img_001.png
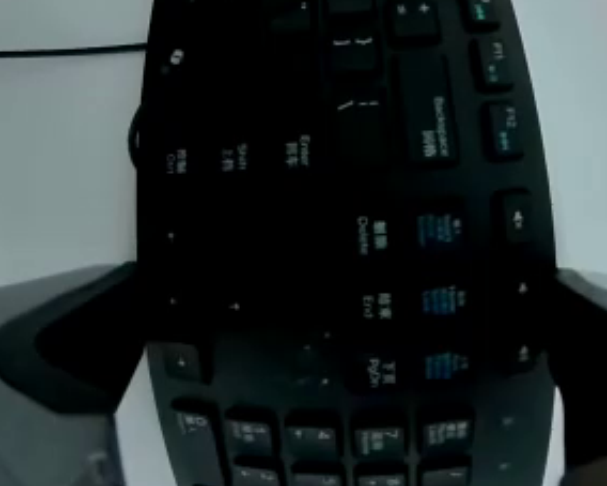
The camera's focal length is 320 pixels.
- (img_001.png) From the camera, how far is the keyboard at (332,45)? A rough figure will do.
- 9 cm
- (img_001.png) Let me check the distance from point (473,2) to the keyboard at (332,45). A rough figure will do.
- 5 cm
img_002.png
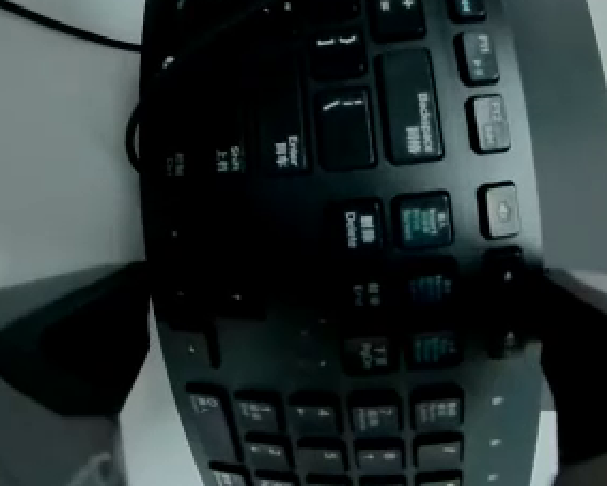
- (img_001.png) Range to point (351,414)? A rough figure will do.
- 11 cm
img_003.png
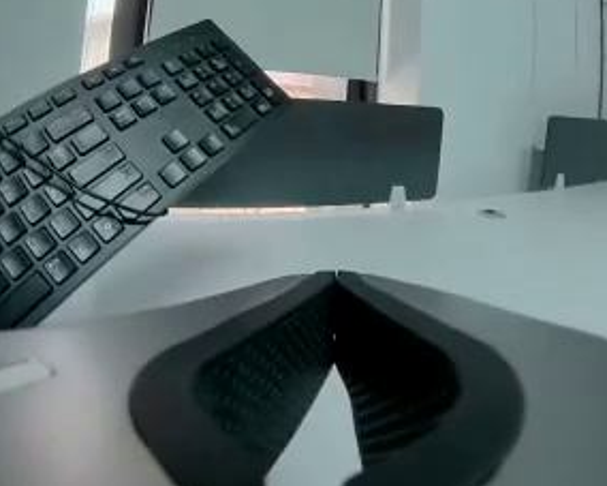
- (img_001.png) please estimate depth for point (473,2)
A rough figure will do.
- 8 cm
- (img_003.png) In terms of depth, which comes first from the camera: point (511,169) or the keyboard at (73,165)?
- The keyboard at (73,165)
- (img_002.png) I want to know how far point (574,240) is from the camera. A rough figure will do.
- 33 cm
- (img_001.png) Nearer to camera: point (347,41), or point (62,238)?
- Point (347,41)
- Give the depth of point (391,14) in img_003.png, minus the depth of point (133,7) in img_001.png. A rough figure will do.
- 65 cm
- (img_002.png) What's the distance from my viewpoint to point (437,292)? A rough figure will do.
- 9 cm
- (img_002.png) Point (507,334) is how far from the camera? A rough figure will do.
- 9 cm
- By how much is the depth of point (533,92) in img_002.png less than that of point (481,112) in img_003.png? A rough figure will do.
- 51 cm
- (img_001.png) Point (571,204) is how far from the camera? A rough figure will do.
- 14 cm
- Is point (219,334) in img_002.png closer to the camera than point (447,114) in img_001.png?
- No
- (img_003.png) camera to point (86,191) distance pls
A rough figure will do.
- 21 cm
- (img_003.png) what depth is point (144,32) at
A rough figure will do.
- 67 cm
